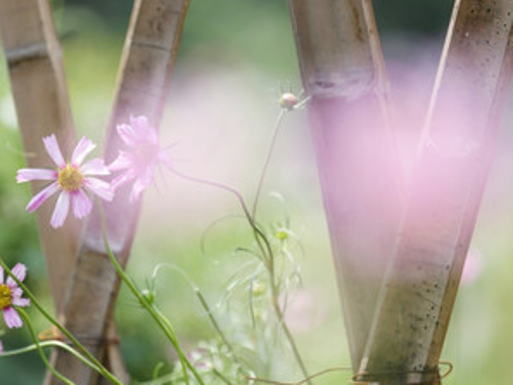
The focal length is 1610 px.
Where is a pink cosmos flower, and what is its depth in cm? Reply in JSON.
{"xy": [68, 182], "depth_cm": 97.7}
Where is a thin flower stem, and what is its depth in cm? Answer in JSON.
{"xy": [268, 159], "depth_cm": 97.4}
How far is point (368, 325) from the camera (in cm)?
101.8
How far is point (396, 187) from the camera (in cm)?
100.3
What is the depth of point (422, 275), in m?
0.985
